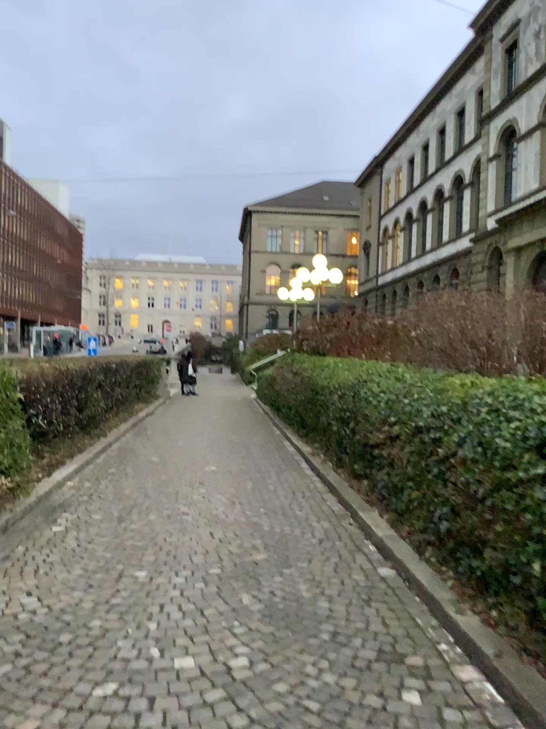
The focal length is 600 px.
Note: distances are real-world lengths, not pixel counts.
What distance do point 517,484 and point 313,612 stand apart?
1.33 meters

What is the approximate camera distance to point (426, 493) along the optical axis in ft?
14.3

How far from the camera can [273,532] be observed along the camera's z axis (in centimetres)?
480

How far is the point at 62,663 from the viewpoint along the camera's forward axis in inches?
110

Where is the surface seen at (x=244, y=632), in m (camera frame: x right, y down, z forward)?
(-0.14, 1.42, 3.10)

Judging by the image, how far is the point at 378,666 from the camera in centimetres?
280

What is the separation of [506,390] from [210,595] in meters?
2.41

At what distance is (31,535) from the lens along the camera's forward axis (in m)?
4.73

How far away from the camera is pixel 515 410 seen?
3.76m

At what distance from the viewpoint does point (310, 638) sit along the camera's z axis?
3.06 meters

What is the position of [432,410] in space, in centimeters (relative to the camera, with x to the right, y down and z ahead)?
(124, 41, 464)

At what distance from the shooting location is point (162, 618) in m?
3.25

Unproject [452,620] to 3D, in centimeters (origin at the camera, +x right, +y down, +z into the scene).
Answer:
(95, 139, 317)

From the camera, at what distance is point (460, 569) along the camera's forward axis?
3574mm

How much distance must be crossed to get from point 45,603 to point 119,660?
0.87 meters
